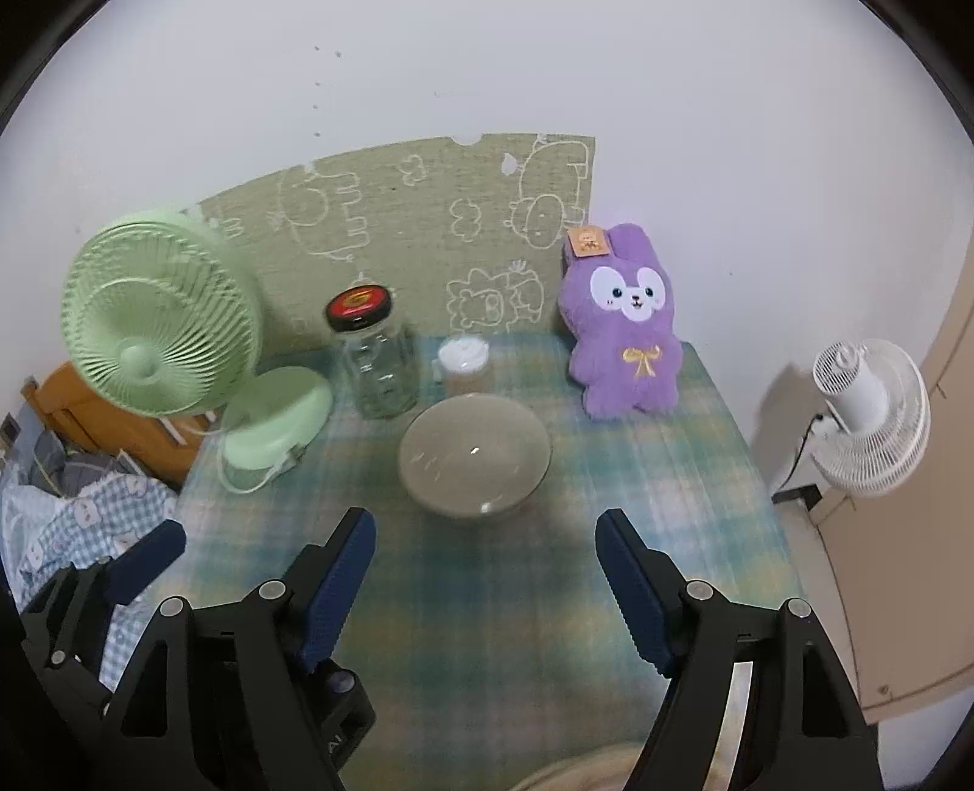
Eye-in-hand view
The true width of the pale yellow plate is 126 mm.
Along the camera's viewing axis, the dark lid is 342 mm out.
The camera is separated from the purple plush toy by 362 mm.
